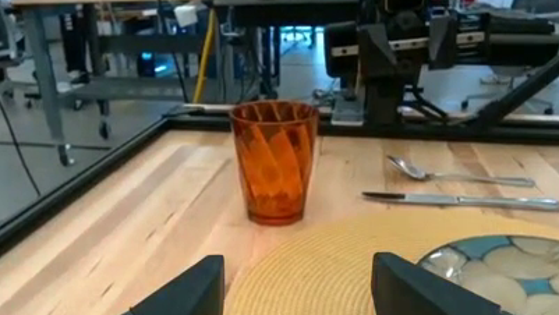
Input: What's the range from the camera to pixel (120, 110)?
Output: Around 160.4in
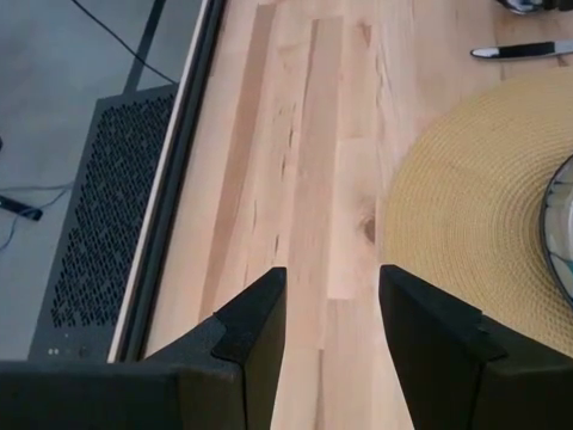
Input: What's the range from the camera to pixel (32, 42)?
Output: Around 89.4in
